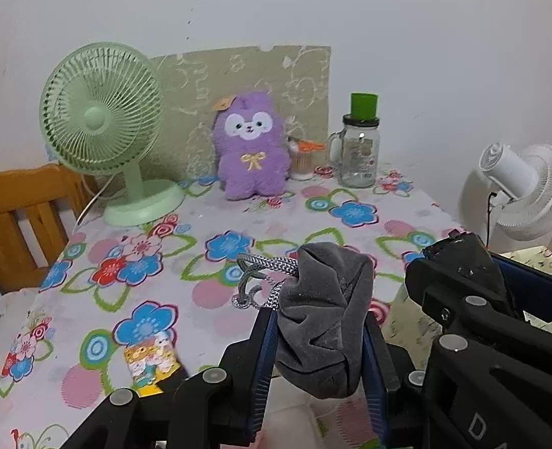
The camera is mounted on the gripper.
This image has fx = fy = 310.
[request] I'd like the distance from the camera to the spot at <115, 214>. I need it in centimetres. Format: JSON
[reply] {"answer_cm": 54.5}
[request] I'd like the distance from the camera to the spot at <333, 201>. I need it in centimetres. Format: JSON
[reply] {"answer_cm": 57.0}
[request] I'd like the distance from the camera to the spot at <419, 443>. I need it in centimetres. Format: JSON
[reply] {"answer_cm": 5.2}
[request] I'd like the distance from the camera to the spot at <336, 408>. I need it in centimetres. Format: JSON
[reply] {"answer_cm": 23.7}
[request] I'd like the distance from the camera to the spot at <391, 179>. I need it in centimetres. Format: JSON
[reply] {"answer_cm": 65.6}
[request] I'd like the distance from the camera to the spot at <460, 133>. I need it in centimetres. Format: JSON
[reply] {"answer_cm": 73.5}
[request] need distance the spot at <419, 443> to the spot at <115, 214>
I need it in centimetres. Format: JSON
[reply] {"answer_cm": 60.3}
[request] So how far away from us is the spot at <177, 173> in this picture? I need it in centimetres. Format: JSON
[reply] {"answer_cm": 69.7}
